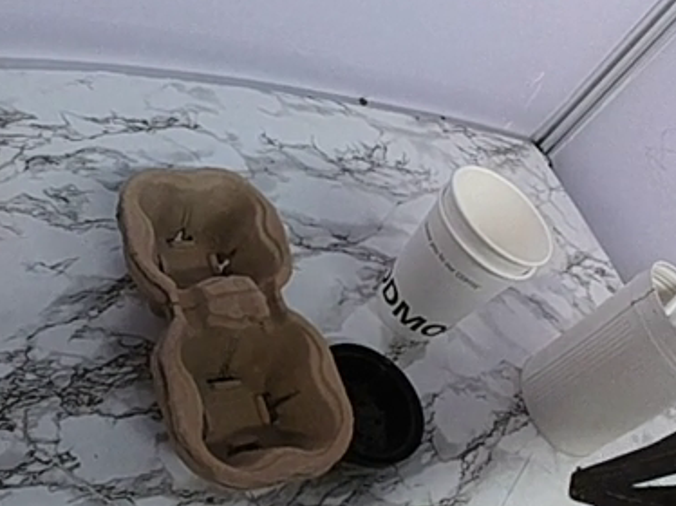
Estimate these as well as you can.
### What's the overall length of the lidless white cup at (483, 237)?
14.0 centimeters

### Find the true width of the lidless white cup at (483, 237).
7.1 centimeters

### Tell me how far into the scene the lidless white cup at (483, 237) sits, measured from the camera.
37.4 centimeters

